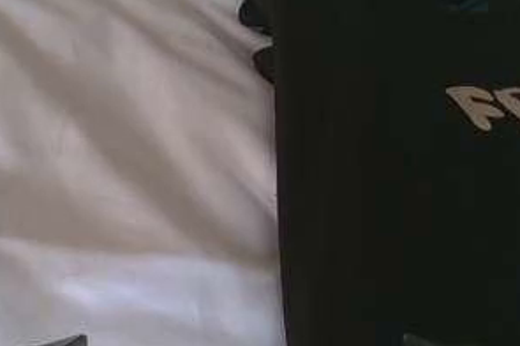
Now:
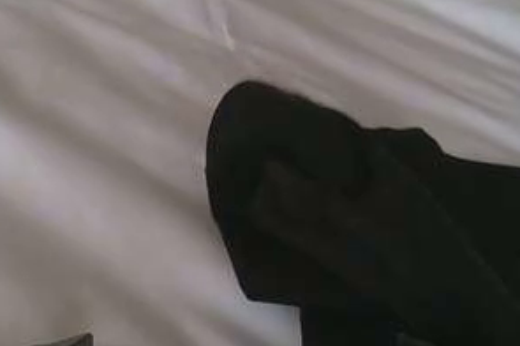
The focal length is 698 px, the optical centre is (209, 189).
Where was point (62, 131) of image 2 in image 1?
out of view
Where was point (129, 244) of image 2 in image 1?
out of view
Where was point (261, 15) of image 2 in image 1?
out of view
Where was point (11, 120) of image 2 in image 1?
out of view
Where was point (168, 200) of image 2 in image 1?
out of view
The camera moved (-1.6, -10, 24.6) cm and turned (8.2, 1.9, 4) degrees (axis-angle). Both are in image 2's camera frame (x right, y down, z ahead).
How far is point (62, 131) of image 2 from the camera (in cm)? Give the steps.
Match in image 1: out of view, so can't triangulate
Estimated depth ≈ 31.3 cm
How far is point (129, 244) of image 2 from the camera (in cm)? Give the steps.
Match in image 1: out of view, so can't triangulate
Estimated depth ≈ 26.2 cm
